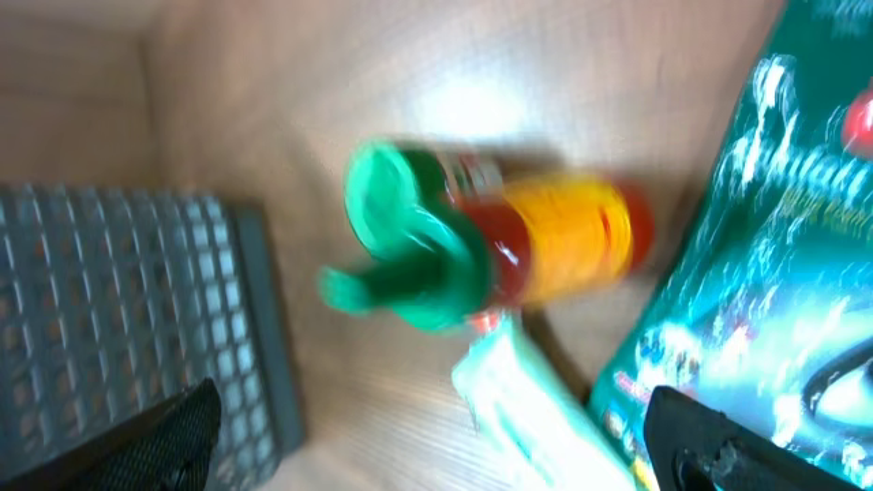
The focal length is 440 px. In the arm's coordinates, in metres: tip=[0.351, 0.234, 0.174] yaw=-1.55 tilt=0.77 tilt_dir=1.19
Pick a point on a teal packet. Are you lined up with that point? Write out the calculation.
Teal packet: at (750, 336)
Spot straight below the gripper: (660, 276)
Error right in the picture: about 0.040 m
Error up in the picture: about -0.022 m
Picture right, in the arm's axes = (cos(yaw), sin(yaw)) = (cos(-1.55), sin(-1.55)) = (0.021, -1.000)
Picture up, in the arm's axes = (-sin(yaw), cos(yaw)) = (1.000, 0.021)
Move = error right * picture right + error up * picture up = 0.040 * (0.021, -1.000) + (-0.022) * (1.000, 0.021) = (-0.021, -0.040) m
Goal = tip + move = (0.351, 0.234) + (-0.021, -0.040) = (0.330, 0.194) m
Distance to move = sqrt((-0.021)^2 + (-0.040)^2) = 0.045 m
Lined up (within 0.02 m)? 0.045 >= 0.02, so no
